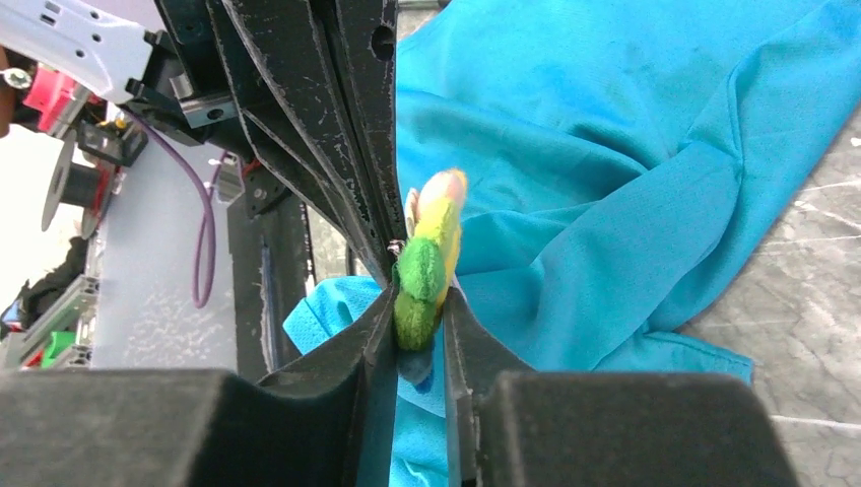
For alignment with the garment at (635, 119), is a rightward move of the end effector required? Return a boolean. true
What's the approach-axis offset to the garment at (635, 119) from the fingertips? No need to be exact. 123 millimetres
